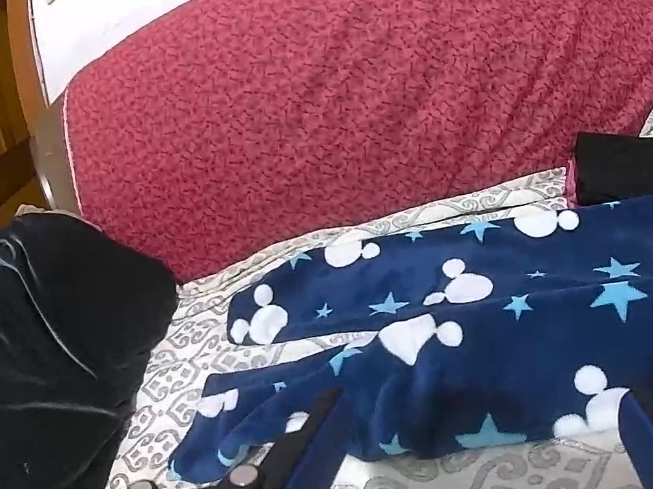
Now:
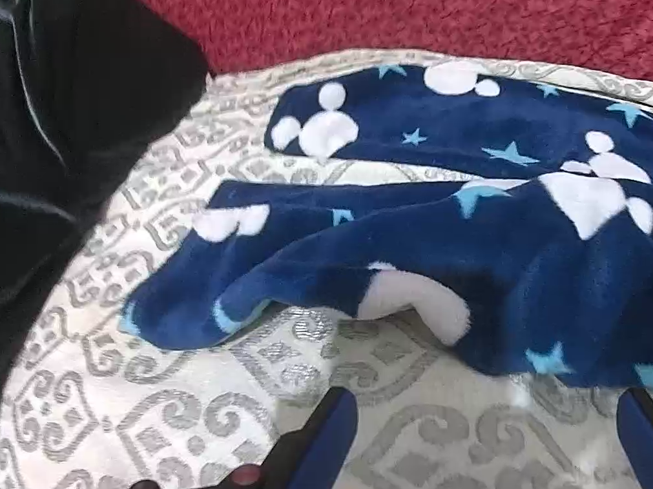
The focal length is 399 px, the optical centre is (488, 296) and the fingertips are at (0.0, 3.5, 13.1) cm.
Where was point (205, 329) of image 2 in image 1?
[216, 467]
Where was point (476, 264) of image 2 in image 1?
[348, 401]
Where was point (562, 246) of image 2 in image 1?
[396, 376]
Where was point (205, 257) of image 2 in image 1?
[208, 426]
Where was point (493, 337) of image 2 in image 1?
[366, 440]
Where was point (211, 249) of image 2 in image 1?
[211, 422]
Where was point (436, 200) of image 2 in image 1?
[323, 366]
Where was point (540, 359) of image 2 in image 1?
[387, 446]
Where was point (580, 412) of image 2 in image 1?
[433, 473]
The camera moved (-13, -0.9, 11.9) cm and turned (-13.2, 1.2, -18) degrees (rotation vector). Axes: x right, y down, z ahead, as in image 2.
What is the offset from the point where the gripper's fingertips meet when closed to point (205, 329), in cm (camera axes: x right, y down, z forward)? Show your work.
Match in image 1: (216, 467)
Lens distortion: too large to triangulate
Depth ≈ 17.8 cm
Right of the camera ≈ -15.6 cm
Down from the camera ≈ 1.8 cm
Offset = (right, down, depth) − fingertips = (-15.6, 1.8, 17.8) − (0.0, 3.5, 13.1) = (-15.6, -1.7, 4.7) cm
Would the fingertips close on that exact spot? no
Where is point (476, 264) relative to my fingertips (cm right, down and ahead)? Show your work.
Match in image 1: (348, 401)
Lens distortion: too large to triangulate
Depth ≈ 20.3 cm
Right of the camera = (x − centre x) × depth ÷ focal length = (476 − 488) × 20.3 ÷ 399 = -0.6 cm
Down from the camera = (y − centre y) × depth ÷ focal length = (264 − 296) × 20.3 ÷ 399 = -1.6 cm
Offset = (right, down, depth) − fingertips = (-0.6, -1.6, 20.3) − (0.0, 3.5, 13.1) = (-0.6, -5.1, 7.2) cm
Would the fingertips close on that exact spot? no
